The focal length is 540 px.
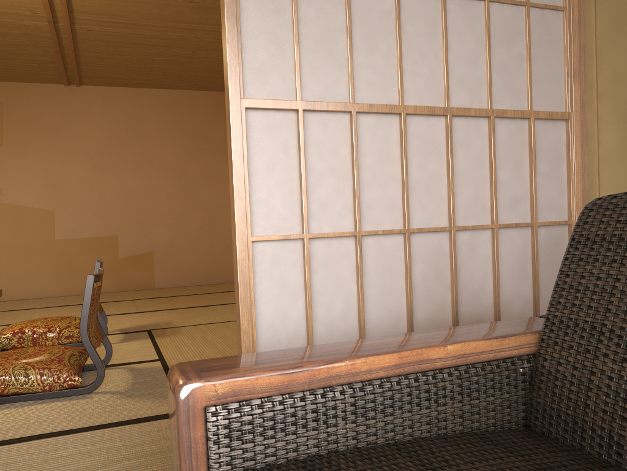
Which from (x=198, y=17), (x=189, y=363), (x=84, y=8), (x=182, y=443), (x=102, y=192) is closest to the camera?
(x=182, y=443)

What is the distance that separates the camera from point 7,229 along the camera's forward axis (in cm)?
624

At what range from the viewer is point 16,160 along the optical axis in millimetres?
6255

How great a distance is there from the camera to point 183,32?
490cm

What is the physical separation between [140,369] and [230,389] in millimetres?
2317

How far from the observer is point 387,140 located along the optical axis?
9.44 feet

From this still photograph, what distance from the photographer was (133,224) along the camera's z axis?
673 cm

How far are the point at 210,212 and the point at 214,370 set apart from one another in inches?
253

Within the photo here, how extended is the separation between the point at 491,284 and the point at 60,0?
3687 mm

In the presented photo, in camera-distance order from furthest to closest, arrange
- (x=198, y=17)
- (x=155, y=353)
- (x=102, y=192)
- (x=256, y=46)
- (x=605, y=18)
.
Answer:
(x=102, y=192) > (x=198, y=17) > (x=155, y=353) > (x=256, y=46) > (x=605, y=18)

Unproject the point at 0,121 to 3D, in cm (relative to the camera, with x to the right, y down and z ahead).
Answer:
(-356, -142, 619)

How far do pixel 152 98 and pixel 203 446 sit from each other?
6.67 m

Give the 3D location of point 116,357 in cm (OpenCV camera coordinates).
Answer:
(-116, 65, 319)

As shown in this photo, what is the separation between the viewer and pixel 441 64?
290 centimetres

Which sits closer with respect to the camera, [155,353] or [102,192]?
[155,353]

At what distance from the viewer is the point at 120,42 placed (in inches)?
200

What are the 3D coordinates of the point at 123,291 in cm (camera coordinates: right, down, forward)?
(-233, 56, 668)

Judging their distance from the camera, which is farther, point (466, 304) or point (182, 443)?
point (466, 304)

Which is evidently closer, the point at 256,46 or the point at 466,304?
the point at 256,46

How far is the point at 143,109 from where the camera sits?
6.75 m

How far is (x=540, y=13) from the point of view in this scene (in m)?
3.41

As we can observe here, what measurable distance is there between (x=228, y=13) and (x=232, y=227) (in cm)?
45

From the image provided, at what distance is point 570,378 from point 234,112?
0.82 meters
